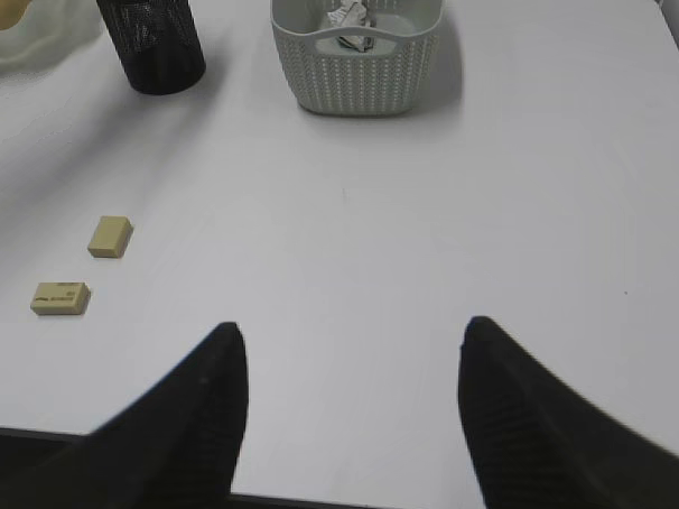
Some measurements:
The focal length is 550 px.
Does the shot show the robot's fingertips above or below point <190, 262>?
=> The robot's fingertips appear below point <190, 262> in the shot.
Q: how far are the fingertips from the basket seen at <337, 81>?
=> Around 38.9 centimeters to the basket seen at <337, 81>.
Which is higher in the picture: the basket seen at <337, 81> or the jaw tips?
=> The basket seen at <337, 81> is higher in the picture.
